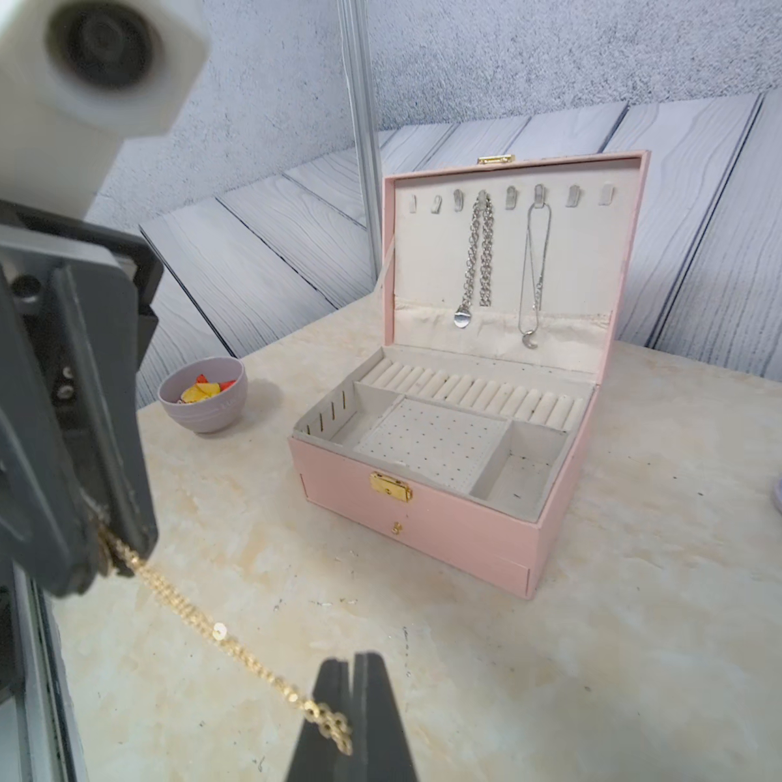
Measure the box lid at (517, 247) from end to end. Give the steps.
Physical size ≈ 23.1 cm
Endpoints: (383, 224), (626, 267)
Apparent size = √((626 − 383)² + (267 − 224)²) = 247 px
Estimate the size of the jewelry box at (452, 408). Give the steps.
Physical size ≈ 32.7 cm
Endpoints: (403, 543), (543, 160)
Apparent size = √((543 − 403)² + (543 − 160)²) = 408 px
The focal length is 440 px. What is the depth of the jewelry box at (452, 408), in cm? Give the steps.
Depth = focal length × physical size / apparent size = 440 × 32.7 / 408 = 35.3 cm
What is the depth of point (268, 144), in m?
0.733
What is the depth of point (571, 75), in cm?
52.8
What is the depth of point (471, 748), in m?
0.261
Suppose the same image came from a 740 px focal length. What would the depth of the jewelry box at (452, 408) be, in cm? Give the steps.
Depth = focal length × physical size / apparent size = 740 × 32.7 / 408 = 59.3 cm
